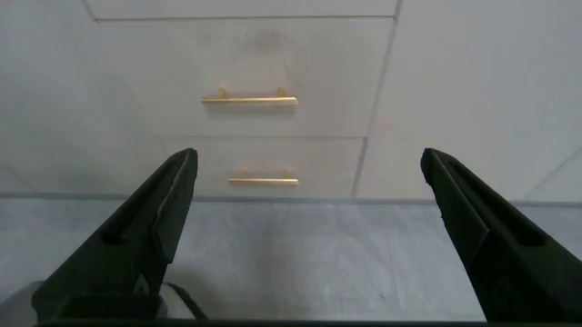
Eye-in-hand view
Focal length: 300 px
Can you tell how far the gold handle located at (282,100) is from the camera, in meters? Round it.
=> 0.48 m or so.
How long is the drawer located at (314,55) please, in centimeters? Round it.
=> 39 cm.
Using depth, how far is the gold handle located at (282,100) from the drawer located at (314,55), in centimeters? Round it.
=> About 9 cm, straight-line.
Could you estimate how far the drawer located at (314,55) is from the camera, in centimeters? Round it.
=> 42 cm, roughly.
